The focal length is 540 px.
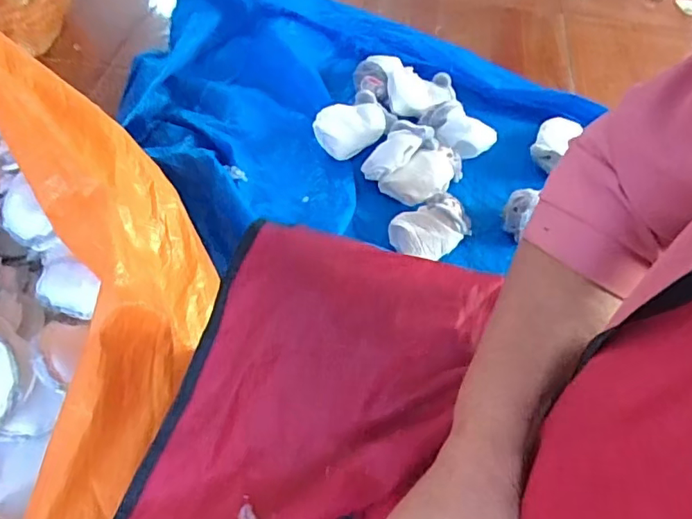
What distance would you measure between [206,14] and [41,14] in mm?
377

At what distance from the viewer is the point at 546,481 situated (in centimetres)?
26.6

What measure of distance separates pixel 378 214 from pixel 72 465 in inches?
29.38

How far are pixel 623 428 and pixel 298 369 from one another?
10.82 inches

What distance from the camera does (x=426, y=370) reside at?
1.425ft

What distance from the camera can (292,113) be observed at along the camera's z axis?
48.42 inches

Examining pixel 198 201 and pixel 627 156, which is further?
pixel 198 201

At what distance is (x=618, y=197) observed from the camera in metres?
0.316

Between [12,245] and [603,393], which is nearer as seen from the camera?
[603,393]

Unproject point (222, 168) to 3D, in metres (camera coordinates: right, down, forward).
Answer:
(-0.244, -0.178, 1.063)

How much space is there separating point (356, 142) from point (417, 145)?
13.7cm

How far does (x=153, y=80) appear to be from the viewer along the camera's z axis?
3.999 ft

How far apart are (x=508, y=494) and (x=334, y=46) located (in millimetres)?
1281

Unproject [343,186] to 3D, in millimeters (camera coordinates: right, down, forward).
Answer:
(-5, -153, 1140)

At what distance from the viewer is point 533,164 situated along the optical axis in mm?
1212

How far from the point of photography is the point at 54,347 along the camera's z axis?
62.9 centimetres

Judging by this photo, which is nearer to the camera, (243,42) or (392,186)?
(392,186)

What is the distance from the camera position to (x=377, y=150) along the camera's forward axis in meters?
1.157

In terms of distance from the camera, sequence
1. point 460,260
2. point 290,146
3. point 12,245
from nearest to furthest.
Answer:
point 12,245 < point 460,260 < point 290,146

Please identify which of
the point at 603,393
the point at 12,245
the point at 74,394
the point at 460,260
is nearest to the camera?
the point at 603,393

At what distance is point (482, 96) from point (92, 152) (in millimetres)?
931

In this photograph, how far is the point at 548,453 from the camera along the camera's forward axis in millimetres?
276

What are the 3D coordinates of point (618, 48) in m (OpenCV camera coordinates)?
(0.788, -0.610, 1.565)
